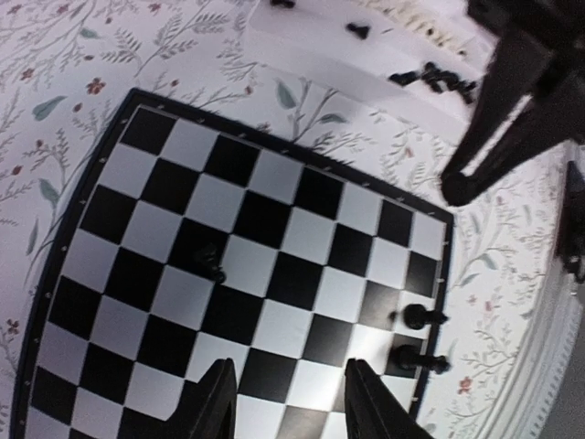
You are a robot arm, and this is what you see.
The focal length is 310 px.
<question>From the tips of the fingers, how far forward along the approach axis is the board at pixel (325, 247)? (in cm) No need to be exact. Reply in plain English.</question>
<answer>I'd say 11 centimetres.</answer>
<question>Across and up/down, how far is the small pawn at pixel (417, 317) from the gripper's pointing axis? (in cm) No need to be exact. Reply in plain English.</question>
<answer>Move 9 centimetres to the right and 6 centimetres down.</answer>
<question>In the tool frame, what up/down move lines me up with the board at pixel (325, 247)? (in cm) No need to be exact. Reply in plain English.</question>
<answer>The TCP, moving up or down in the gripper's own frame to center on the board at pixel (325, 247), needs to go 2 centimetres down.</answer>
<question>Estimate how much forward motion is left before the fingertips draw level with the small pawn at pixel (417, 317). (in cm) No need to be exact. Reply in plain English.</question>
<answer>Approx. 9 centimetres.</answer>
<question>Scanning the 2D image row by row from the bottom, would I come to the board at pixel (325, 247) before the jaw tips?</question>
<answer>No.</answer>
